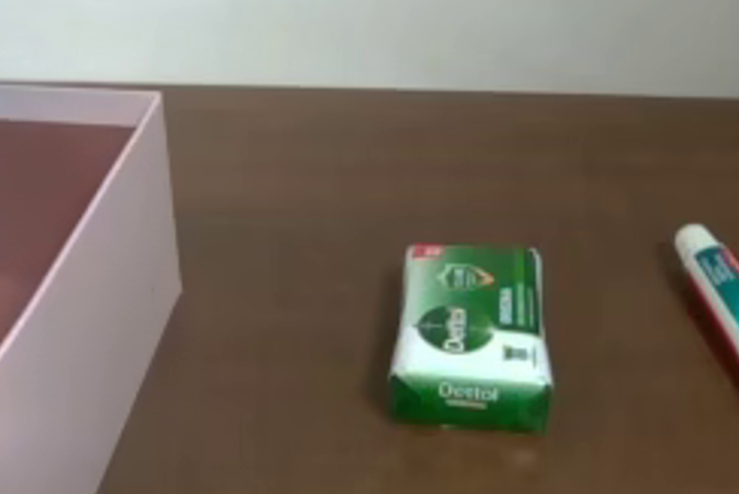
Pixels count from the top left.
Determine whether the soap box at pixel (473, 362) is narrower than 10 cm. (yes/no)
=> Yes.
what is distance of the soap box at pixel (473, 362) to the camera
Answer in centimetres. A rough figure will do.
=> About 35 cm from the camera.
